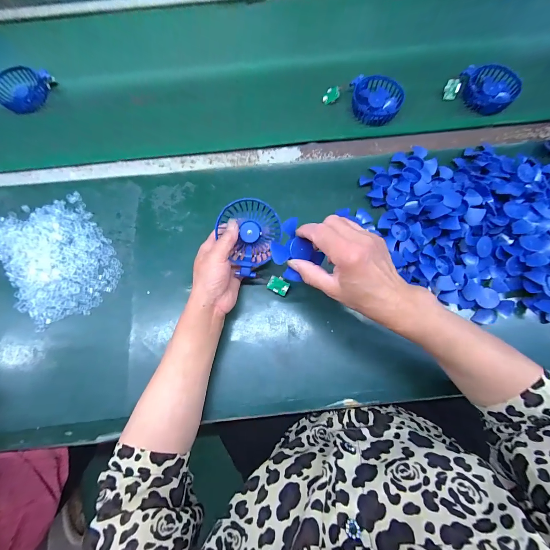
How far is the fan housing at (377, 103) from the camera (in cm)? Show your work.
Edge pixels: (351, 99), (404, 99)
Physical size ≈ 9.9 cm
Apparent size = 404 - 351 = 53 px
Focal length ≈ 270 px
Depth = focal length * physical size / apparent size = 270 * 9.9 / 53 = 50.4 cm
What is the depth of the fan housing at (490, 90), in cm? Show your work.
Edge pixels: (460, 90), (521, 90)
Physical size ≈ 11.4 cm
Apparent size = 521 - 460 = 61 px
Depth = focal length * physical size / apparent size = 270 * 11.4 / 61 = 50.5 cm
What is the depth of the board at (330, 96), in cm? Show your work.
Edge pixels: (338, 86), (326, 105)
Physical size ≈ 4.2 cm
Apparent size = sqrt((338 - 326)^2 + (105 - 86)^2) = 22 px
Depth = focal length * physical size / apparent size = 270 * 4.2 / 22 = 51.5 cm
